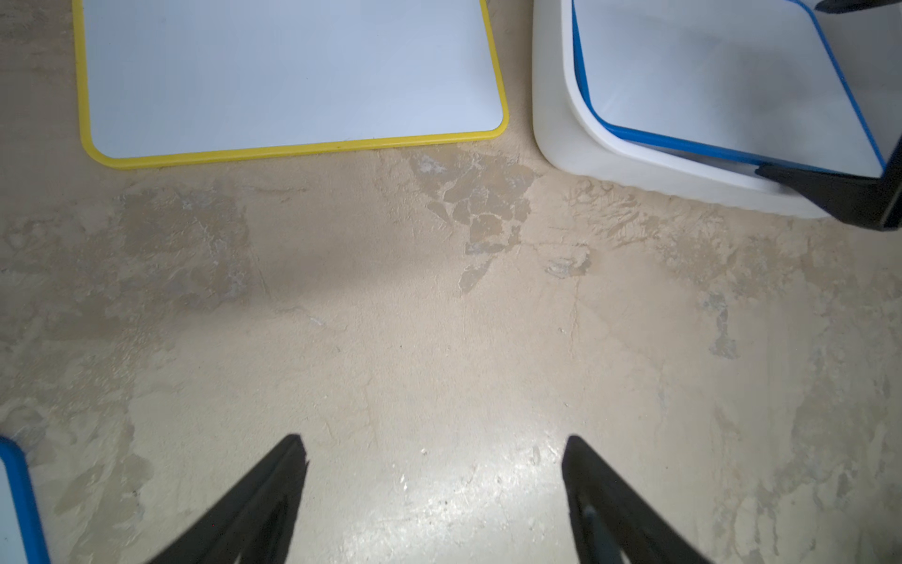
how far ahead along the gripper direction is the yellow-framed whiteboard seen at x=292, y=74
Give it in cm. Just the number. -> 21.3
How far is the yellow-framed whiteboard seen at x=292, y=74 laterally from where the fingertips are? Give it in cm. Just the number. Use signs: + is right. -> -10.9
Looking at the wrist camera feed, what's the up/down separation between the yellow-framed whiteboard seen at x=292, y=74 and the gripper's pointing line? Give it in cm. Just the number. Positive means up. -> 10.6
